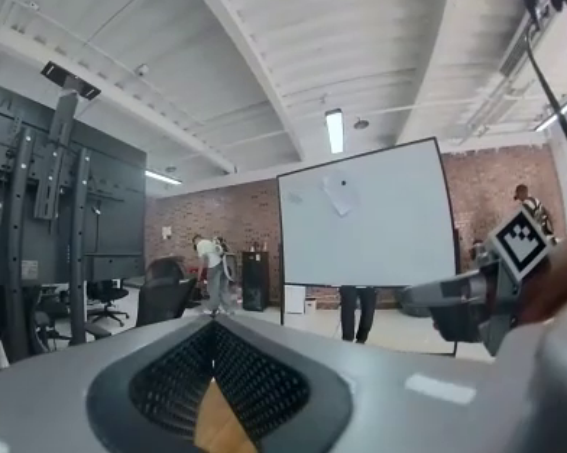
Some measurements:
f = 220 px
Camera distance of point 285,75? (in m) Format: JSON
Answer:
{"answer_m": 1.98}
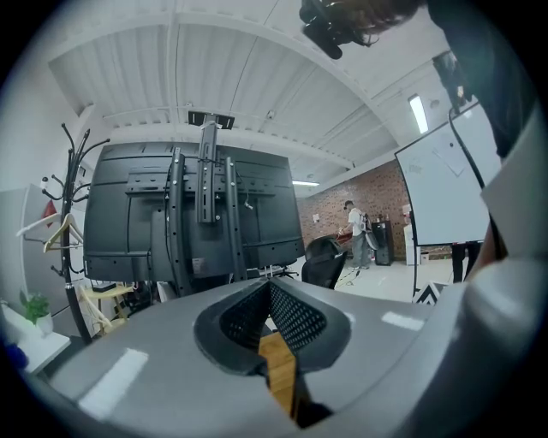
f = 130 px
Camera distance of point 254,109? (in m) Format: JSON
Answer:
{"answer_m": 1.46}
